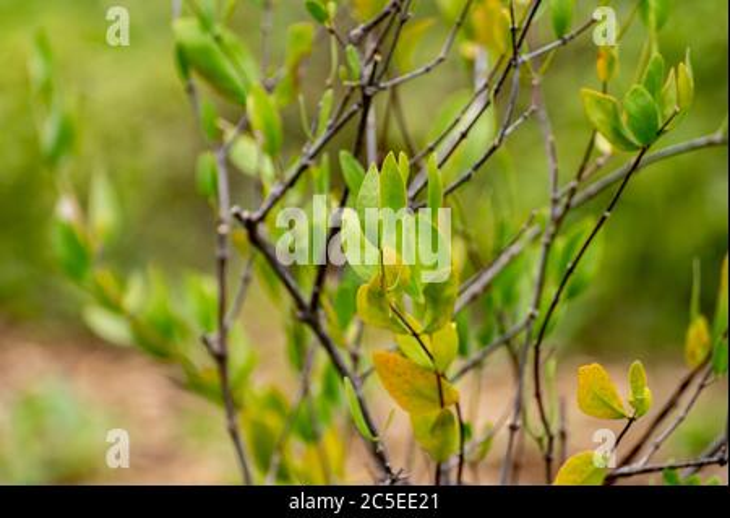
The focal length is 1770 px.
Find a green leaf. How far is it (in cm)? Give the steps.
Position in the image: (70, 241)
Opposite edges: (62, 197), (78, 280)
Size in pixels = sqrt((78 - 62)^2 + (280 - 197)^2) = 85 px
Actual size: about 3.6 cm
Distance from the camera = focal length * actual size / size in pixels = 1770 * 3.6 / 85 = 75.0 cm
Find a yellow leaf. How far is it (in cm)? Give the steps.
Position in the image: (412, 384)
Opposite edges: (373, 359), (448, 405)
Size in pixels = sqrt((448 - 373)^2 + (405 - 359)^2) = 88 px
Actual size: about 2.8 cm
Distance from the camera = focal length * actual size / size in pixels = 1770 * 2.8 / 88 = 56.3 cm
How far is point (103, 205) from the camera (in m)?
0.812
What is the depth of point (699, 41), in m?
0.993
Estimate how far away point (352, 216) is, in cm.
53.8
